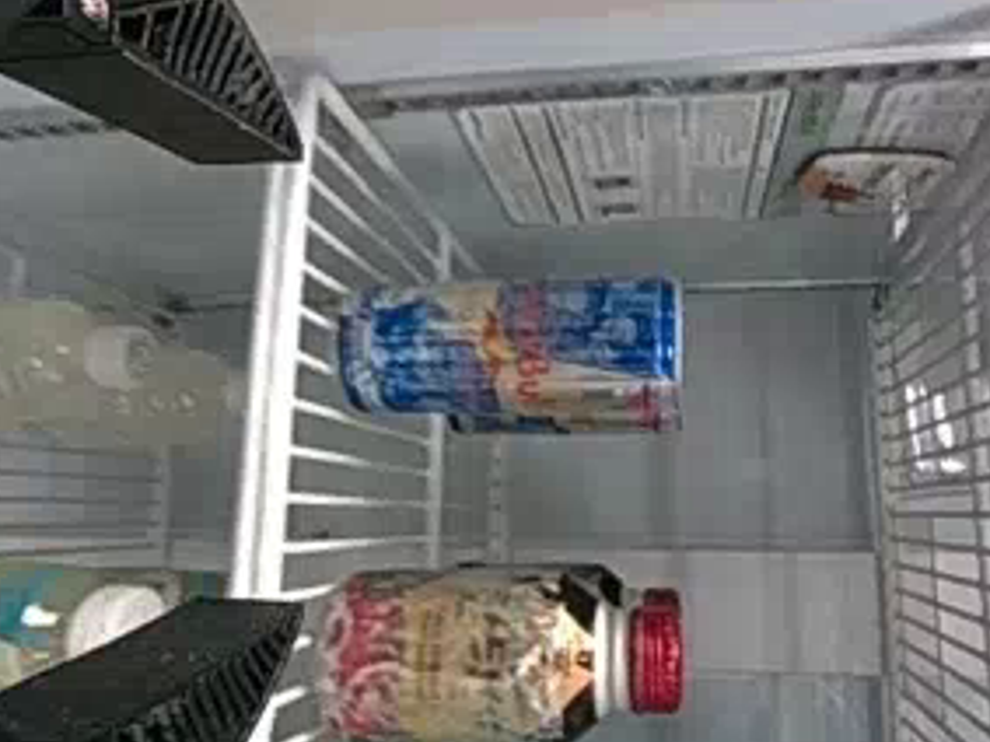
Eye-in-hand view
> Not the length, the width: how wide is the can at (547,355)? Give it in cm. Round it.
6cm
